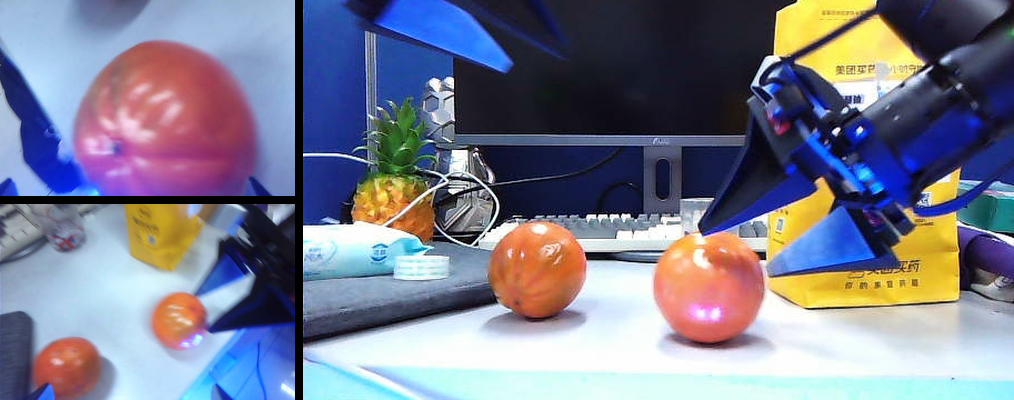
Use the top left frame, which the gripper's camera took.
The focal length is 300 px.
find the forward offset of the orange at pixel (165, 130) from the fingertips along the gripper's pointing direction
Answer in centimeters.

1.4 centimetres

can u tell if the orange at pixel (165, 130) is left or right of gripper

Right

